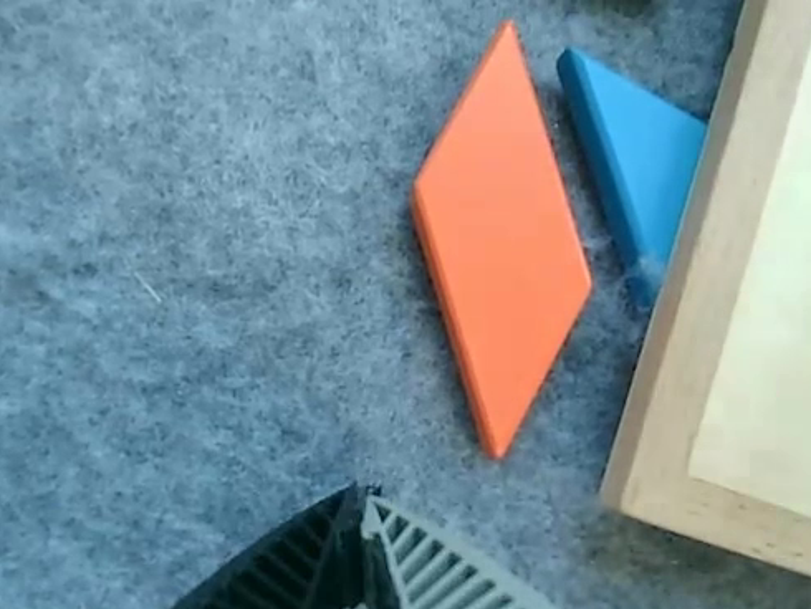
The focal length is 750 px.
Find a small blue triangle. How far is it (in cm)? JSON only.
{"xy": [638, 158], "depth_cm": 13.0}
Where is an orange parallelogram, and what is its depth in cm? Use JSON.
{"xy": [503, 305], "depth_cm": 12.6}
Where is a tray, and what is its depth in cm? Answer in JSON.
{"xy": [704, 331], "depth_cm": 12.2}
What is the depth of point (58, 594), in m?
0.12
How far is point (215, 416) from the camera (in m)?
0.13
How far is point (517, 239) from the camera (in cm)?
12.7
